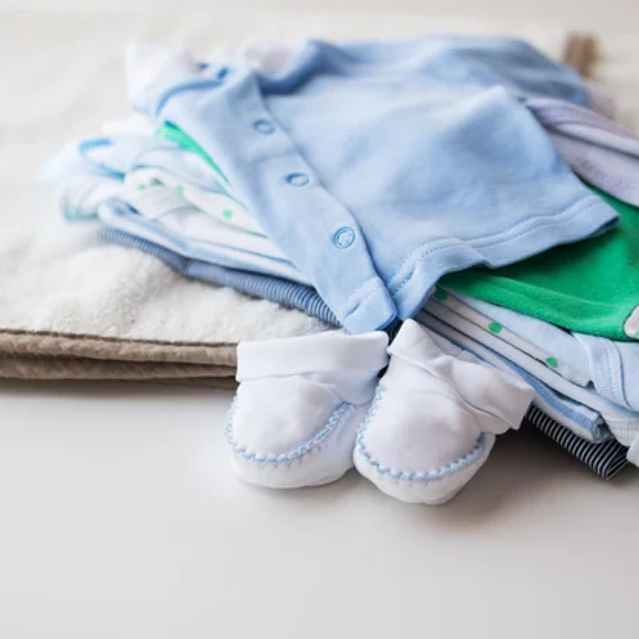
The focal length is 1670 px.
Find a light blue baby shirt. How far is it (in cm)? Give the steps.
Location: (388, 160)
Edges: (135, 109), (613, 215)
Size in the image = sqrt((613 - 135)**2 + (215 - 109)**2) = 490 px
Actual size ~ 21.5 cm
Depth = focal length * actual size / size in the image = 1670 * 21.5 / 490 = 73.3 cm
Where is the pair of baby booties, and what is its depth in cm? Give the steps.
Location: (370, 412)
Edges: (232, 412), (523, 412)
Size in the image = 523 - 232 = 291 px
Actual size ~ 11.2 cm
Depth = focal length * actual size / size in the image = 1670 * 11.2 / 291 = 64.3 cm
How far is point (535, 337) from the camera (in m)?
0.66
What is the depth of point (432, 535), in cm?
63.2
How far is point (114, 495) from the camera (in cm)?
64.8
